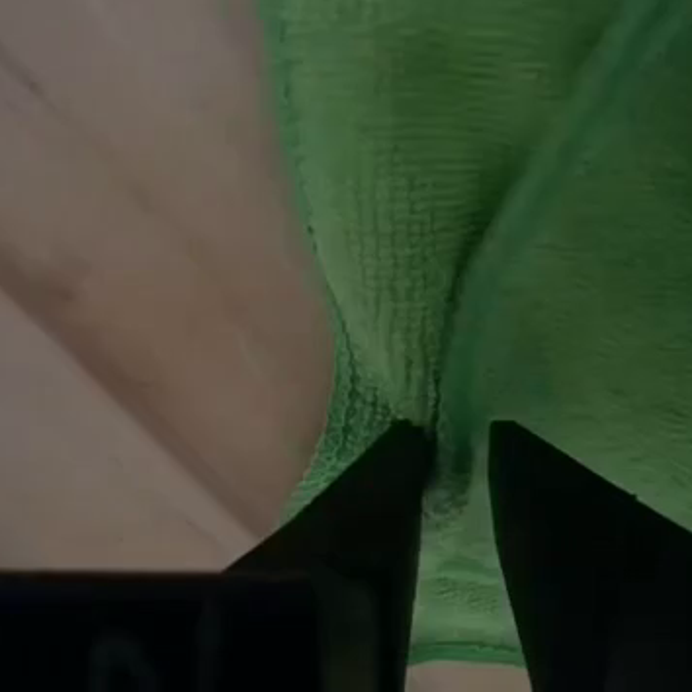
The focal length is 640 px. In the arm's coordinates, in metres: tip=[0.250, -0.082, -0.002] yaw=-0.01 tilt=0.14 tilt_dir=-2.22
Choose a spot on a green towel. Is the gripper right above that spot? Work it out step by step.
Green towel: pixel (663, 194)
Where the gripper would land: (468, 429)
Offset right in the image ~ 0.028 m
Offset up in the image ~ 0.044 m
Image right, in the arm's axes = (cos(yaw), sin(yaw)) = (cos(-0.01), sin(-0.01)) = (1.000, -0.010)
Image up, in the arm's axes = (-sin(yaw), cos(yaw)) = (0.010, 1.000)
Move = offset right * image right + offset up * image up = 0.028 * (1.000, -0.010) + 0.044 * (0.010, 1.000) = (0.028, 0.044) m
New position = tip + move = (0.250, -0.082) + (0.028, 0.044) = (0.278, -0.038) m
Distance to move = sqrt(0.028**2 + 0.044**2) = 0.052 m
Lined up (within 0.02 m)? 0.052 >= 0.02, so no
